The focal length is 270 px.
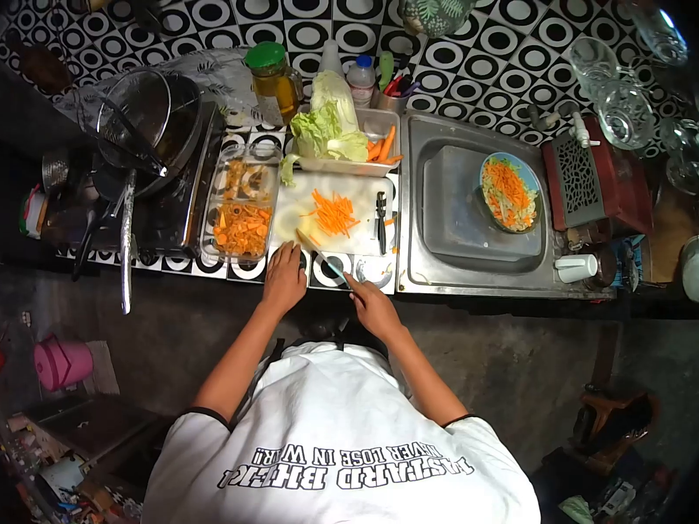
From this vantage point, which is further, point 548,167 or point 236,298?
point 236,298

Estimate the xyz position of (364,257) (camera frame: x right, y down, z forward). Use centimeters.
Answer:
(3.5, -1.2, 63.0)

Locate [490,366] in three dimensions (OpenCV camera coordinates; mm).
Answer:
(853, 621, 1363)

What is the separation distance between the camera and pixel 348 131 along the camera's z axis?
1.739 ft

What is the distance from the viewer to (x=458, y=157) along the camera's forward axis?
63.8cm

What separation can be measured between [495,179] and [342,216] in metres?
0.382

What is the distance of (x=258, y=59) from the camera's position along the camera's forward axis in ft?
1.320

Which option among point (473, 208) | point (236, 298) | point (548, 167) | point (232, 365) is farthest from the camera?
point (236, 298)

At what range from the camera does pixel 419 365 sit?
1.491ft

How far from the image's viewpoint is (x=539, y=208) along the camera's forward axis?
54.9 cm

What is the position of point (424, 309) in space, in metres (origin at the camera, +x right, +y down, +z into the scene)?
(0.440, 0.275, 1.511)

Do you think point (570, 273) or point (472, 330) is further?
point (472, 330)

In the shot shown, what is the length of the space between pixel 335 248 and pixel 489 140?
0.588 m

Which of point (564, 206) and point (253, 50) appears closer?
point (253, 50)

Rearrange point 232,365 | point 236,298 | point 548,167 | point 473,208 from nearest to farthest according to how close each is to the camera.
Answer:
point 232,365 → point 473,208 → point 548,167 → point 236,298

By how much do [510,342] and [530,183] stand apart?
1.262 meters

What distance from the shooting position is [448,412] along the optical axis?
395mm

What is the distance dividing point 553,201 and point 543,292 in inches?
11.57

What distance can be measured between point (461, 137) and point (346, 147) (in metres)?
0.380

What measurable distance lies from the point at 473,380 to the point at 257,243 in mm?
1394

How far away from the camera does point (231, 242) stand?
0.587 metres

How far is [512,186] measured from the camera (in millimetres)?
529

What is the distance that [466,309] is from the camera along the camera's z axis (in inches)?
56.23
